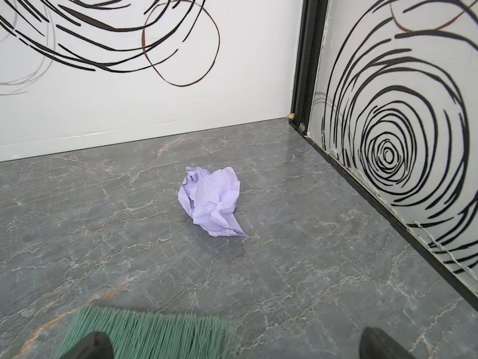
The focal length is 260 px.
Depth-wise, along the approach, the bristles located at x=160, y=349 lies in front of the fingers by 6.1cm.
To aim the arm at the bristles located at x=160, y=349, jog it 5.2cm left and 9.3cm down.
